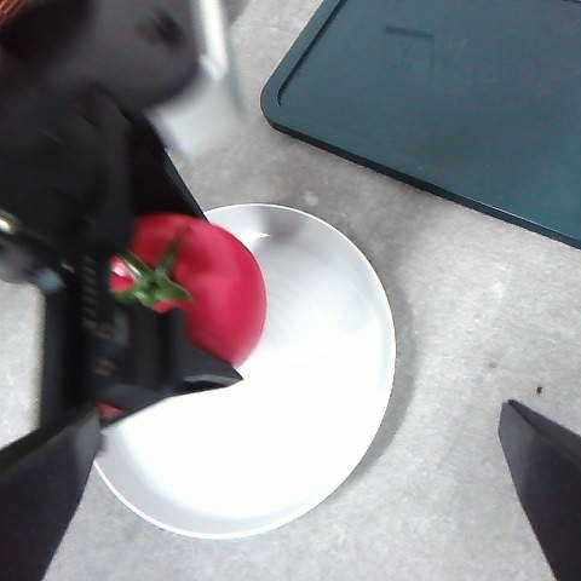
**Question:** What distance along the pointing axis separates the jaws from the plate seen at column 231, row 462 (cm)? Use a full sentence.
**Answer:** Moving straight along its axis, the tool tip reaches the level of the plate after 13.6 cm.

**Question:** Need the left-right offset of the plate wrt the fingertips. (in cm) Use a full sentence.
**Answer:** Centering the tool tip on the plate calls for a sideways translation of 3.7 cm to the left.

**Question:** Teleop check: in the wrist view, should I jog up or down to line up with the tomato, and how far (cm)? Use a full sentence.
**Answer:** The gripper-frame vertical offset from the gripper line to the tomato comes out to 1.0 cm up.

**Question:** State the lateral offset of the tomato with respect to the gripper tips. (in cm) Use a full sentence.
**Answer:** Lining my fingers up with the tomato takes a sideways move of 4.2 cm to the left.

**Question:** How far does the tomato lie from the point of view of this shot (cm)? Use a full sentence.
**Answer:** The camera depth at the tomato is 19.7 cm.

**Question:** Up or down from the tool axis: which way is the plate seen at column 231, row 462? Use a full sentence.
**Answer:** To aim directly at the plate seen at column 231, row 462, the end effector must shift, in its own frame, down.

